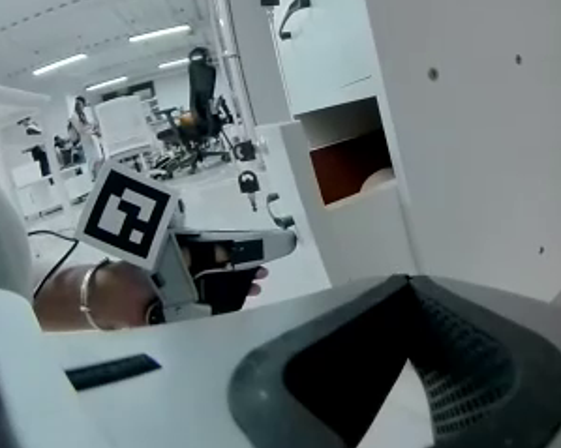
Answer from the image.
lens-to-open drawer distance (inches): 17.5
